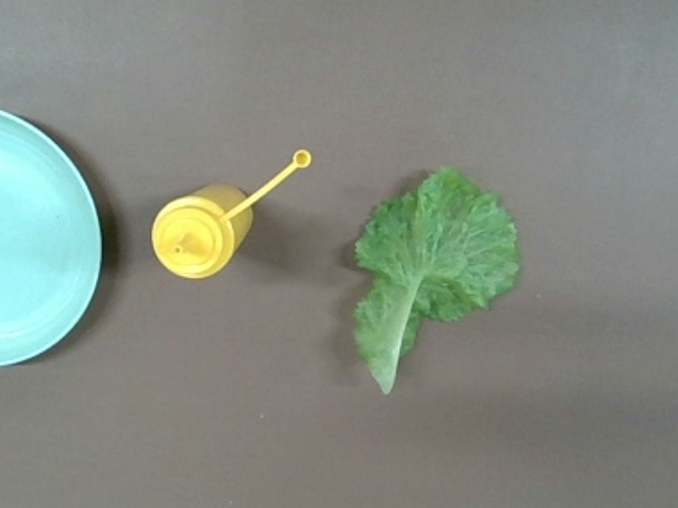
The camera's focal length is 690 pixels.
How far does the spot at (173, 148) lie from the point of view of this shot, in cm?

Depth: 52 cm.

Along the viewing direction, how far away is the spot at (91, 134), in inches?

The depth is 20 in.

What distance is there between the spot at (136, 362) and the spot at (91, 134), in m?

Approximately 0.18 m.

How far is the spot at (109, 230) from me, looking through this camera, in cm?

I'd estimate 53 cm.

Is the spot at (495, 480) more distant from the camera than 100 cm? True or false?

false

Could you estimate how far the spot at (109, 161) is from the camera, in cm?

Around 52 cm.

